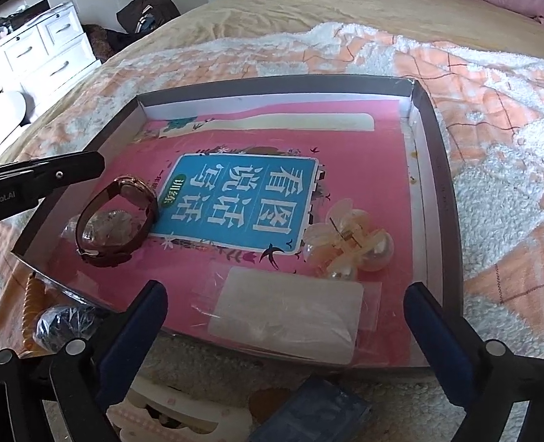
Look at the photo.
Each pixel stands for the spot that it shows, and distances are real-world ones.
The distance separating the spot at (412, 421) and the spot at (350, 301) is roughly 3in.
The distance separating the spot at (425, 381) and the spot at (258, 114) is roughly 10in.
The distance separating the spot at (300, 439) and the spot at (370, 43) is roughly 15in.
The range from the camera to the spot at (117, 8) is 63in.
The spot at (300, 439) appears at a camera distance of 3in.
The camera's distance to the spot at (258, 114) comes out to 11in.
The estimated depth of the spot at (350, 301) from the camera is 5in.
The depth of the spot at (425, 381) is 4in.
